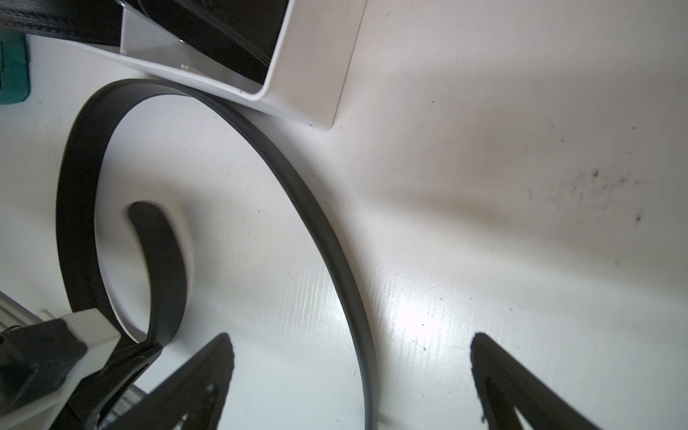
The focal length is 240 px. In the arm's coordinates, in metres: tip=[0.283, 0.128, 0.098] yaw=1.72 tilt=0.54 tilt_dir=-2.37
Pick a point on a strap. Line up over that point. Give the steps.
Strap: pixel (108, 105)
Going straight down, the gripper lands at: (388, 280)
Offset right in the image ≈ -0.307 m
Offset up in the image ≈ 0.152 m
Image right, in the arm's axes = (cos(yaw), sin(yaw)) = (cos(1.72), sin(1.72)) = (-0.149, 0.989)
Image up, in the arm's axes = (-sin(yaw), cos(yaw)) = (-0.989, -0.149)
Move = offset right * image right + offset up * image up = -0.307 * (-0.149, 0.989) + 0.152 * (-0.989, -0.149) = (-0.105, -0.326) m
New position = tip + move = (0.283, 0.128) + (-0.105, -0.326) = (0.178, -0.198) m
Distance to move = sqrt((-0.105)^2 + (-0.326)^2) = 0.342 m
Lined up before moving (within 0.02 m)? 0.342 >= 0.02, so no
